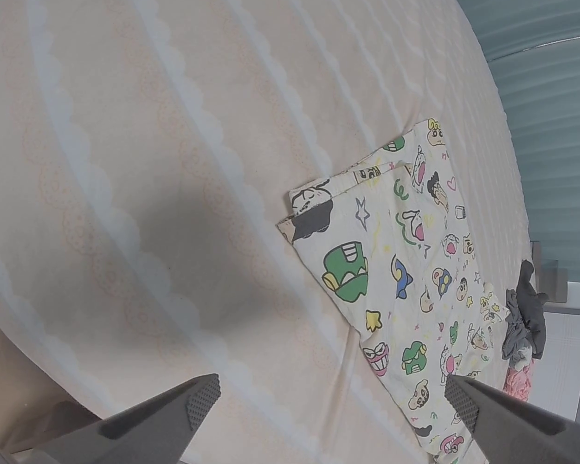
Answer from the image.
Prompt: Tell me the distance from the camera to the spot at pixel column 310, row 185.
Response: ~17.5 cm.

Prompt: distance from camera to the spot at pixel column 207, row 457?
Response: ~13.2 cm.

Prompt: Depth of the spot at pixel column 353, row 408 minus depth of the spot at pixel column 174, row 311?
Response: ~6.3 cm.

Prompt: So how far away from us is the spot at pixel column 256, row 214 in this picture?
Response: ~16.9 cm.

Prompt: Can you tell me whether the spot at pixel column 437, row 301 or the spot at pixel column 306, row 316 is closer to the camera?
Response: The spot at pixel column 306, row 316.

Prompt: Judging from the image, how far is the spot at pixel column 174, row 311 from the spot at pixel column 207, row 457?
Response: ~12.0 cm.

Prompt: how far is the spot at pixel column 256, row 214 from the spot at pixel column 310, row 185 in real life
Response: ~4.4 cm.

Prompt: I'd like to know the distance between the spot at pixel column 353, row 408 and the spot at pixel column 437, row 301.
Response: ~19.7 cm.

